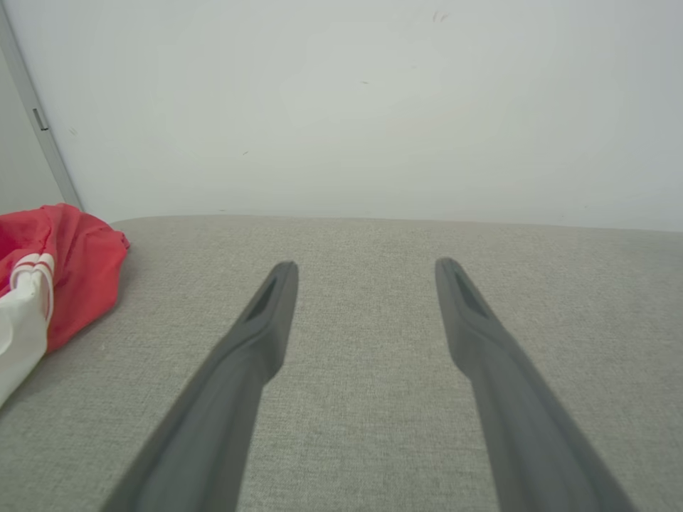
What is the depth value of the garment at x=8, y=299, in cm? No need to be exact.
The camera is 24 cm from the garment at x=8, y=299.
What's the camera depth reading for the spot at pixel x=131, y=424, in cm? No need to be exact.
23 cm.
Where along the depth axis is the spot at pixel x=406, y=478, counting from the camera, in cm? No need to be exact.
That's 19 cm.
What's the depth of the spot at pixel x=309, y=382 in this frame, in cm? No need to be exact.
Maybe 24 cm.
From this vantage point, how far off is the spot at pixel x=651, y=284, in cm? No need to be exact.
Its depth is about 31 cm.
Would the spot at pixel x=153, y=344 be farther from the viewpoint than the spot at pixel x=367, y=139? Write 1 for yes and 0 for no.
0
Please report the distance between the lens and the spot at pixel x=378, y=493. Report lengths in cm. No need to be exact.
It's 18 cm away.
